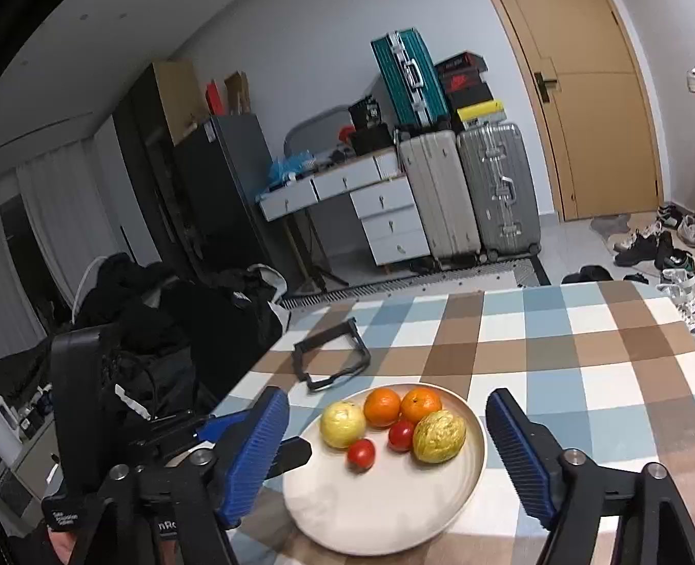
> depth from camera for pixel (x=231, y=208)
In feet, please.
Close to 6.7 ft.
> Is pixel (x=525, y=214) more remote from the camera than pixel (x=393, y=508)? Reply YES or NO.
YES
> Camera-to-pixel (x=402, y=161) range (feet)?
Roughly 5.3 ft.
